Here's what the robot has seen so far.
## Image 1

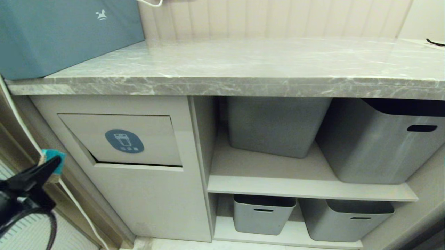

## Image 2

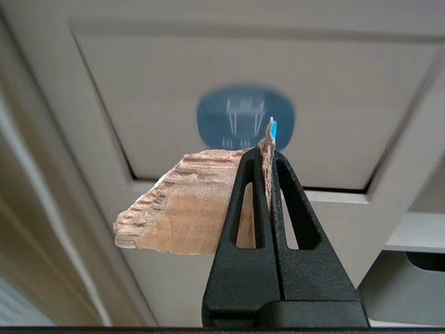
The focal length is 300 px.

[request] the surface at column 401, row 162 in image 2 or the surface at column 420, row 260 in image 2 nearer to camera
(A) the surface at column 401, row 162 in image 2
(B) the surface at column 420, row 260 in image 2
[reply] (A)
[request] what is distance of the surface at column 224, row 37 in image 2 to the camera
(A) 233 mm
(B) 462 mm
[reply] (A)
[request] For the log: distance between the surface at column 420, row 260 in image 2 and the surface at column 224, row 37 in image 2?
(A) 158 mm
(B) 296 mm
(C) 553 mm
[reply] (C)
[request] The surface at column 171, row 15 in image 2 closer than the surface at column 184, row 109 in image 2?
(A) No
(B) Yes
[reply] (B)
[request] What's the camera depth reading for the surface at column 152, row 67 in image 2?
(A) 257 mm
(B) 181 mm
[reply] (A)
